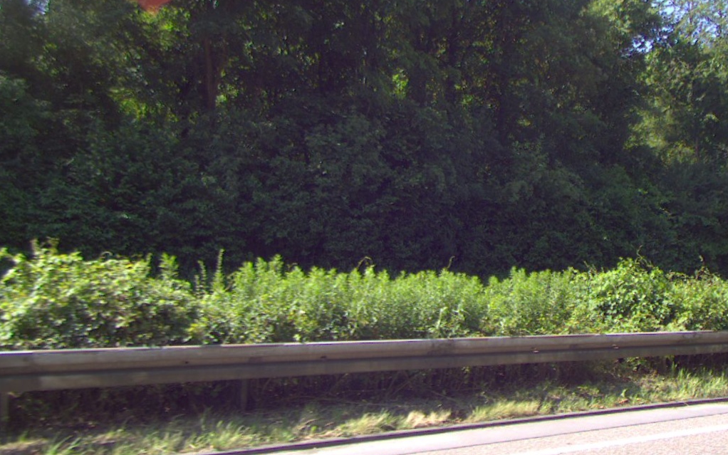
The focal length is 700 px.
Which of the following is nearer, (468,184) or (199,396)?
(199,396)

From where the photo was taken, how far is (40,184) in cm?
2184

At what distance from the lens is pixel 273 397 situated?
6.87 m

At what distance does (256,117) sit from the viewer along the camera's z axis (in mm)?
25887

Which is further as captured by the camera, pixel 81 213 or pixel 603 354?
pixel 81 213

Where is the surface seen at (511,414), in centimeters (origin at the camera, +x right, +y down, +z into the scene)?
(153, 186, 709)

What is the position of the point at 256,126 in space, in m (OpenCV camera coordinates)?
(-3.93, -3.54, 26.34)

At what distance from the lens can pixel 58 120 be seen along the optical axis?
25.3 metres

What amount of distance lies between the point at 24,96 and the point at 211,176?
6745 mm

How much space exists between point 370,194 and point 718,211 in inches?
799

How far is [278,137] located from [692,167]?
2489 cm

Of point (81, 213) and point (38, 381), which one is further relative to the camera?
point (81, 213)

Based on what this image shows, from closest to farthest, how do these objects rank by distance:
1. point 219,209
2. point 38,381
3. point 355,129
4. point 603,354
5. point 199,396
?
1. point 38,381
2. point 199,396
3. point 603,354
4. point 219,209
5. point 355,129

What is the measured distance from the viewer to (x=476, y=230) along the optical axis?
2867 cm

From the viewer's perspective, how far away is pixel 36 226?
20.9 meters

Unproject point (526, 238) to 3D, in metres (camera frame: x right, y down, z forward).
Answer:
(7.10, 0.49, 30.16)

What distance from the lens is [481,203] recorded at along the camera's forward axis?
29397 mm

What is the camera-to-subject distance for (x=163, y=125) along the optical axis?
23489 millimetres

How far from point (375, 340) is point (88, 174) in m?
17.4

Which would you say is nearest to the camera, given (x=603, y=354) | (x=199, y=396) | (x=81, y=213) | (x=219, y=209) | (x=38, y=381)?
(x=38, y=381)

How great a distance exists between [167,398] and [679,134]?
43463 mm

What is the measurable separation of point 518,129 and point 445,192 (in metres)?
8.35

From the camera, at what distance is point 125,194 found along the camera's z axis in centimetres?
2298
